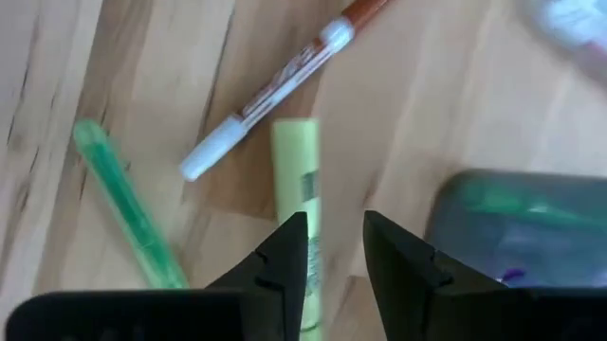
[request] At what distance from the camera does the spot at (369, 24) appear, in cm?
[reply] 14.0 cm
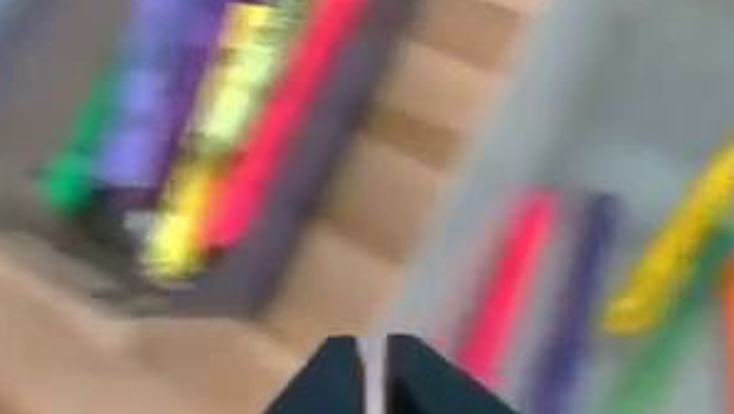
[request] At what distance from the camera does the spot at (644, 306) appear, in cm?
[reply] 27.9 cm
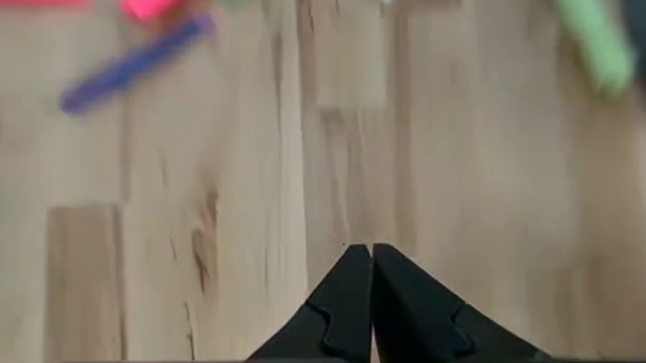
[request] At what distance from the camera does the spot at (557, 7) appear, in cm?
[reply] 23.8 cm
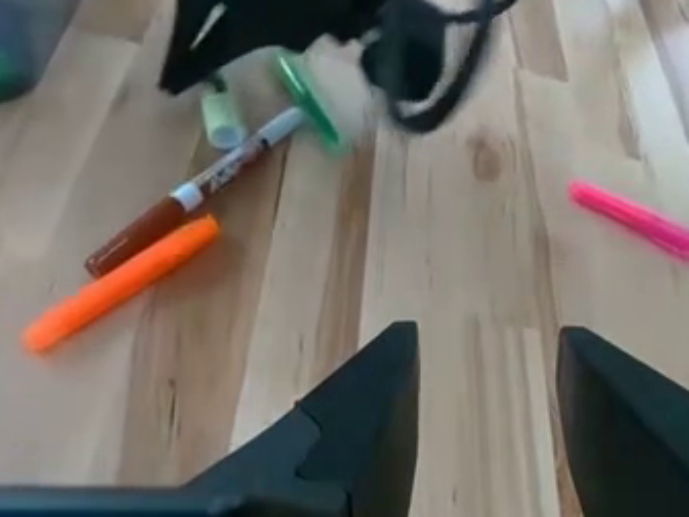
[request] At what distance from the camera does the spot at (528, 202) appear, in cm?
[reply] 36.3 cm
